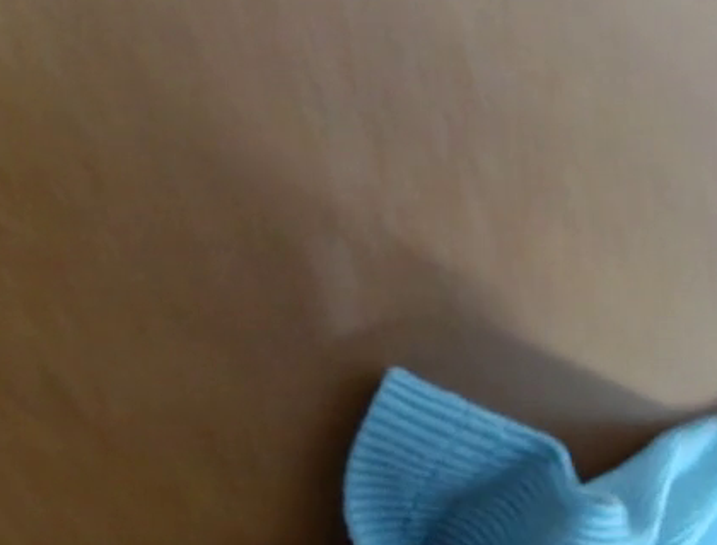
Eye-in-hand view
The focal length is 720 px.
**Question:** Looking at this photo, what's the depth of point (606, 393) in m? Tell me briefly.
**Answer:** Point (606, 393) has a depth from the camera of 0.117 m.

**Question:** Point (531, 344) is it farther from camera than point (195, 446)?
**Answer:** yep

**Question:** Looking at this photo, is point (408, 310) farther from the camera than point (176, 5)?
**Answer:** yep

**Question:** Find the distance between point (81, 132) and point (408, 310). Give it in m. Tell me briefly.
**Answer:** The 3D distance between point (81, 132) and point (408, 310) comes to 0.047 m.

**Question:** Camera-to-point (244, 542) range in m? Tell me briefly.
**Answer:** Point (244, 542) appears at a camera distance of 0.086 m.

**Question:** Point (81, 132) is how far from the camera in m? Tell me briefly.
**Answer:** The scene depth at point (81, 132) is 0.070 m.

